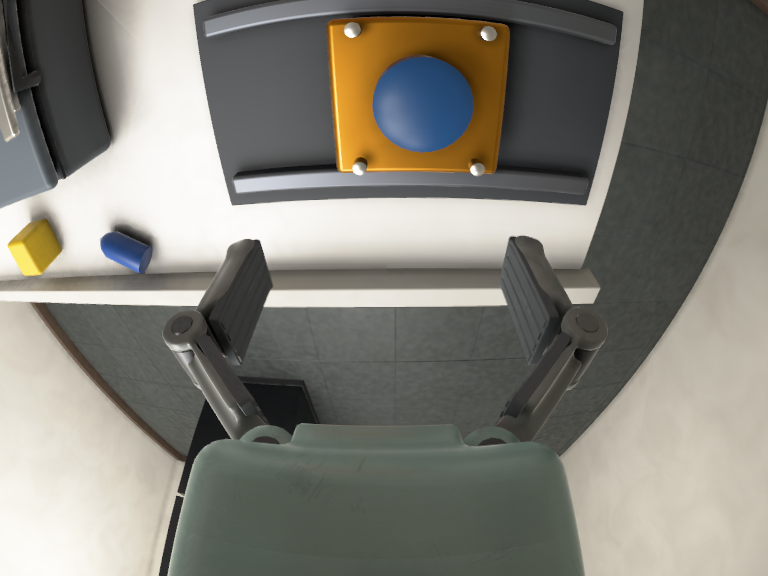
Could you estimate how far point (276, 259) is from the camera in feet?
0.90

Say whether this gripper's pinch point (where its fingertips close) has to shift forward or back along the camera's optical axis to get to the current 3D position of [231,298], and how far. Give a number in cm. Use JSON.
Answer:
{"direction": "back", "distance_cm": 3.0}

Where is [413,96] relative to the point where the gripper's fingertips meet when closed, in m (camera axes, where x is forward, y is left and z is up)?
(0.003, -0.013, 0.075)

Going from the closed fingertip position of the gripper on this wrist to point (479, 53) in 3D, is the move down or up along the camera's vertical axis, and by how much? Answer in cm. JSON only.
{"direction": "up", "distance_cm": 10.9}

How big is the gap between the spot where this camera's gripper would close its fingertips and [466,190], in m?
0.12

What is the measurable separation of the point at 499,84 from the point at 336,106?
88 mm

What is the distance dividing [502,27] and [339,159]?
4.60 inches

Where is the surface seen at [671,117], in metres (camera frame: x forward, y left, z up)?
(0.898, -1.123, 0.666)

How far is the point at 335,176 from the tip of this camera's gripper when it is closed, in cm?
10.2

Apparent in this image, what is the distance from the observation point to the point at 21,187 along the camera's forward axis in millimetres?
135

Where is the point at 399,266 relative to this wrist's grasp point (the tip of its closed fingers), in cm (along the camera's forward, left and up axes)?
(14.2, -1.2, 0.6)

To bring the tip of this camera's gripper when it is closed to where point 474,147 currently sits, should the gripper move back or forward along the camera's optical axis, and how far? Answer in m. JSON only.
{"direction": "forward", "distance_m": 0.044}

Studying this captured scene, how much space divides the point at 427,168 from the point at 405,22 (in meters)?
0.08

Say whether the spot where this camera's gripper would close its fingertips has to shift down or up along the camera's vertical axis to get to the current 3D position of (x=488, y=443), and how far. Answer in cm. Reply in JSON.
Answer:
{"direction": "down", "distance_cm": 4.3}

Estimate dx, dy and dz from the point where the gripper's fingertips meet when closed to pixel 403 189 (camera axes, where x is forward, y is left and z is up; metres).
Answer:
(0.092, -0.013, 0.056)

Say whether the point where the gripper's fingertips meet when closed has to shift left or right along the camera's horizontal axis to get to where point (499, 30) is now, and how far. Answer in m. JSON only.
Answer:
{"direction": "right", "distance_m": 0.058}

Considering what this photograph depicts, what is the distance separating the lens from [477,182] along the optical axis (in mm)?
213

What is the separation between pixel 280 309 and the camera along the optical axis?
1.61 m

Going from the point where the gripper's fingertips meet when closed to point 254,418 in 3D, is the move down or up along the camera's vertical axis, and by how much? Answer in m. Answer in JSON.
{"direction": "down", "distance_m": 0.044}

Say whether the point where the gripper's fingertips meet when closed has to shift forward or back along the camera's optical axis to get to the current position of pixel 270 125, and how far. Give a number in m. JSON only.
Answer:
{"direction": "forward", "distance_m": 0.061}
